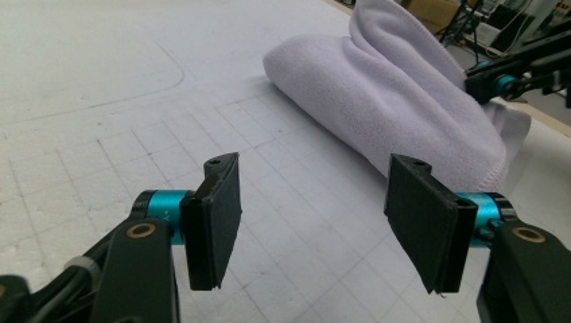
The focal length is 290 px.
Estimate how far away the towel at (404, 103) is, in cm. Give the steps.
True span ~ 16.0 cm
Endpoints: (327, 37), (500, 185)
Span in pixels = sqrt((500 - 327)**2 + (185 - 37)**2) = 228 px
Depth = focal length * true span / span in pixels = 290 * 16.0 / 228 = 20.4 cm
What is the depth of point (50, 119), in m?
0.172
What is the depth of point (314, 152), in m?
0.205
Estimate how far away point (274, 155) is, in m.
0.193
